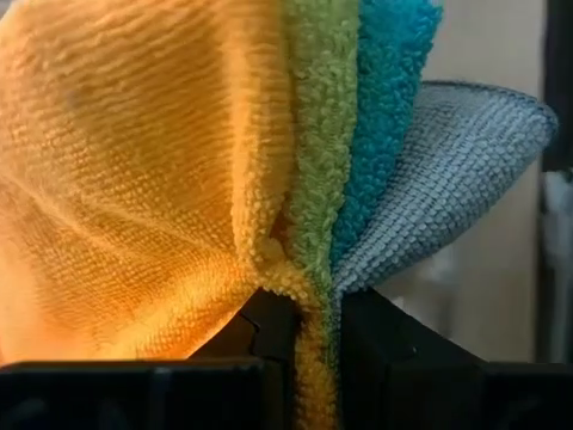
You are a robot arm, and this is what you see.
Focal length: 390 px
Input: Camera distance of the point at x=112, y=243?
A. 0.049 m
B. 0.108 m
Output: B. 0.108 m
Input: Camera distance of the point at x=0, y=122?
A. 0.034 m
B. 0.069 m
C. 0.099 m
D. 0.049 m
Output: C. 0.099 m
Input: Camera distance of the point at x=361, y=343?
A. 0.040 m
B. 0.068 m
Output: B. 0.068 m
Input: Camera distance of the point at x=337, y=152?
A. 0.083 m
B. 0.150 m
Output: A. 0.083 m
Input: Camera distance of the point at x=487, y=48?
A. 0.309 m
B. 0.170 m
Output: B. 0.170 m
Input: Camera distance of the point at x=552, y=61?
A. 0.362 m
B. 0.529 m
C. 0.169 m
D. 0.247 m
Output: C. 0.169 m
